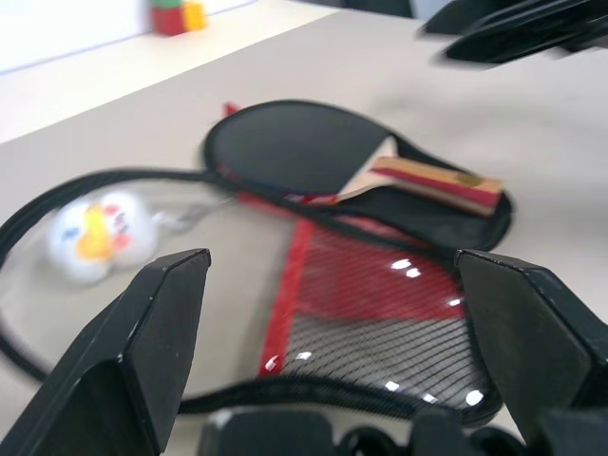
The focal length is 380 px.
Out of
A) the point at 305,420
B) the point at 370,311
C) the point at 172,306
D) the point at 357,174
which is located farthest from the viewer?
the point at 357,174

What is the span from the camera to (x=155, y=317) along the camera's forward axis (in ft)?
0.222

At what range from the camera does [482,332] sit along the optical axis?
0.090 metres

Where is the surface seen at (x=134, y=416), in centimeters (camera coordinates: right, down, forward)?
(-2.8, 3.2, 6.3)

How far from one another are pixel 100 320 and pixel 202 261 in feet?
0.120

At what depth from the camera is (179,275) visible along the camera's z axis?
81 millimetres

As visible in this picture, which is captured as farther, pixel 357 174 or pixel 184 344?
pixel 357 174

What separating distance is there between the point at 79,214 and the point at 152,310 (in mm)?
188

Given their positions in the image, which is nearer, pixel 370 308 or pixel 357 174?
pixel 370 308

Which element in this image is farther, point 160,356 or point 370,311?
point 370,311

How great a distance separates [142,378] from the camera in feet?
0.205

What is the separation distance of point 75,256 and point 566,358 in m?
0.235

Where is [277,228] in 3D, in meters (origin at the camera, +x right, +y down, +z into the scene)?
(-0.018, 0.000, 0.276)

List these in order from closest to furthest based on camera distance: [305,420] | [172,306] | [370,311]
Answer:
1. [305,420]
2. [172,306]
3. [370,311]

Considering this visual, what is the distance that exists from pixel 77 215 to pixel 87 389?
0.195 metres

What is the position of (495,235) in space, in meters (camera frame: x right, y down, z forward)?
(0.139, 0.004, 0.269)

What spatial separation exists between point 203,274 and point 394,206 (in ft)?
0.719

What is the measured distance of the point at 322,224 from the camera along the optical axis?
26.4cm

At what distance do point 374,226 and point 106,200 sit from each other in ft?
0.577

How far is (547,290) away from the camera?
0.071m

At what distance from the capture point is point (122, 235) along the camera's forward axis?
22.8cm

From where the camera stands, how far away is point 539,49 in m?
0.217

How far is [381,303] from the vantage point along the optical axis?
221 mm
